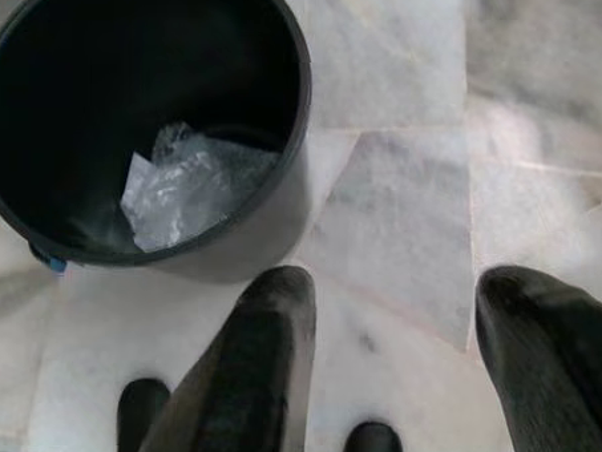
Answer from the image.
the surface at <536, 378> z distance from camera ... 7.4 cm
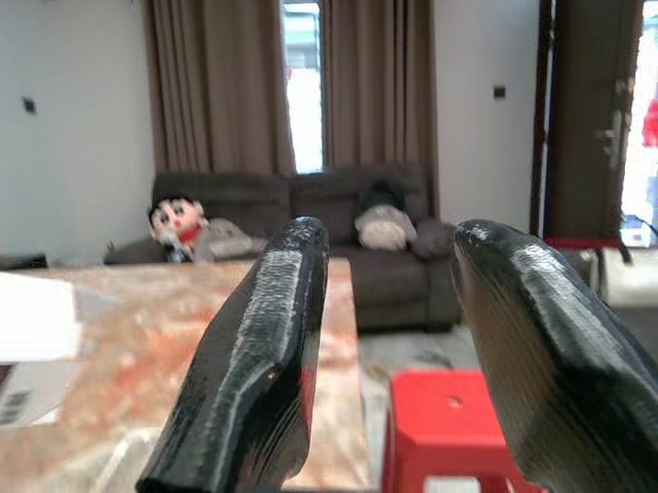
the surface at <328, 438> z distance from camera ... 34.8 cm
